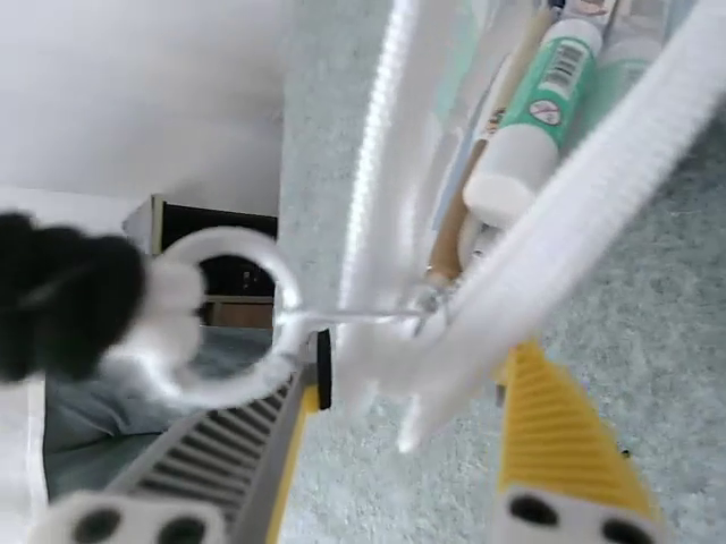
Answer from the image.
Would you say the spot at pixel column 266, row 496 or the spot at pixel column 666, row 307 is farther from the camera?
The spot at pixel column 666, row 307.
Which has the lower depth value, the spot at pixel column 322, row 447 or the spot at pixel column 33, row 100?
The spot at pixel column 322, row 447.
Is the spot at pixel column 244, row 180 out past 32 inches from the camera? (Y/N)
Y.
